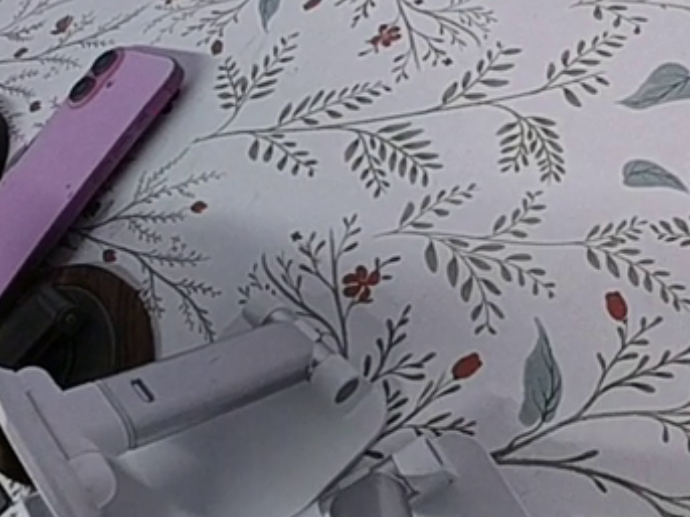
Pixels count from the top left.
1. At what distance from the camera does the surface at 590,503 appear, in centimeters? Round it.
It's about 18 cm away.
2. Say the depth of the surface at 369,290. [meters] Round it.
It's about 0.23 m away.
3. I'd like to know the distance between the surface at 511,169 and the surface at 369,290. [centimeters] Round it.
I'd say 7 cm.
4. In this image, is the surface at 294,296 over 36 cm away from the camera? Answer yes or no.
no
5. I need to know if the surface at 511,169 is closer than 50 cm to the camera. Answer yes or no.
yes
